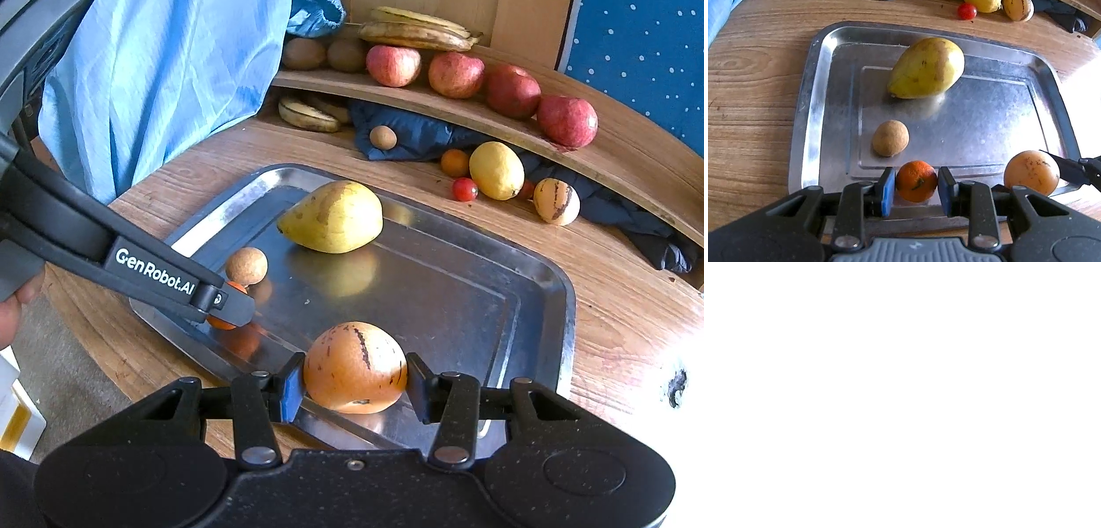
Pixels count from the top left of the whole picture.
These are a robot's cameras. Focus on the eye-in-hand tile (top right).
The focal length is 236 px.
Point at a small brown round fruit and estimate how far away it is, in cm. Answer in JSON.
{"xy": [890, 138], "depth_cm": 17.8}
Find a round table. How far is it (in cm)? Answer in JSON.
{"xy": [739, 73], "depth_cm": 18.8}
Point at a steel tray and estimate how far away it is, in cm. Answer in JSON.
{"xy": [809, 99], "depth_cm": 18.1}
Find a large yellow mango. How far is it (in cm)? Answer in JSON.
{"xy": [926, 67], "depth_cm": 18.9}
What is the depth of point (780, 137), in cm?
17.5
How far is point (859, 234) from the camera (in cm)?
6.3
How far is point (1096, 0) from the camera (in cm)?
38.1
